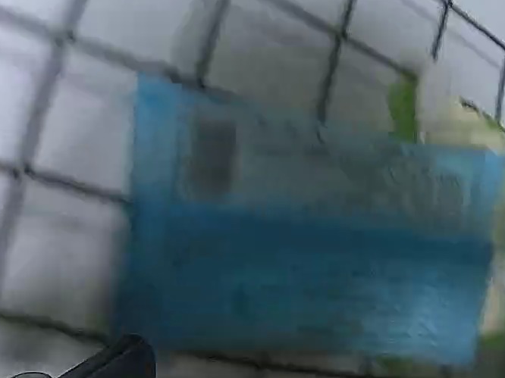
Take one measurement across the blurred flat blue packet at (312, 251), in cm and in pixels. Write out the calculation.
Real size ~ 7.2 cm
Edge pixels: (301, 353), (326, 125)
Apparent size = sqrt((326 - 301)**2 + (353 - 125)**2) = 229 px
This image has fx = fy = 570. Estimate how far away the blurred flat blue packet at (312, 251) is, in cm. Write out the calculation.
Distance from the camera = focal length * real size / apparent size = 570 * 7.2 / 229 = 17.9 cm
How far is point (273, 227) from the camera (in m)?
0.164
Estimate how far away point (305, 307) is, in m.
0.172
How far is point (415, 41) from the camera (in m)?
0.218
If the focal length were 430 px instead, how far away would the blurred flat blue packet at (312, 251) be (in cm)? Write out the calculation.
Distance from the camera = focal length * real size / apparent size = 430 * 7.2 / 229 = 13.5 cm
